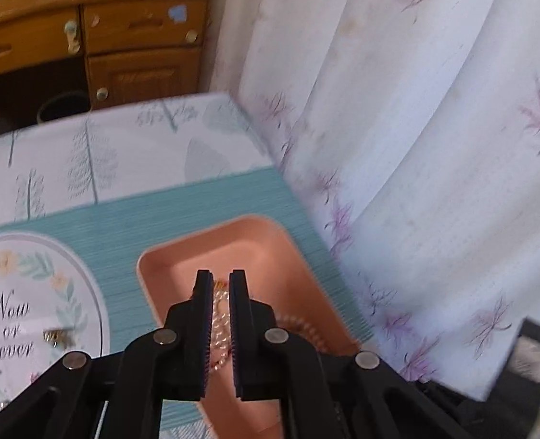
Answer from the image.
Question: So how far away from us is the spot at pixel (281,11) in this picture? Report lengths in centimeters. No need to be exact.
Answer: 43 cm

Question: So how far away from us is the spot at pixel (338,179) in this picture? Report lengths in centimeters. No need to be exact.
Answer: 54 cm

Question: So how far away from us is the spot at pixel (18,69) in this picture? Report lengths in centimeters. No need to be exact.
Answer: 49 cm

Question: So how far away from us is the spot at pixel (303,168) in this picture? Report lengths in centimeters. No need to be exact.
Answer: 53 cm

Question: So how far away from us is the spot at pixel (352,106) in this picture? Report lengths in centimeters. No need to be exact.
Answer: 41 cm

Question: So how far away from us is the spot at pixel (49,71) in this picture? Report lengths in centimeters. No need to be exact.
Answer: 55 cm

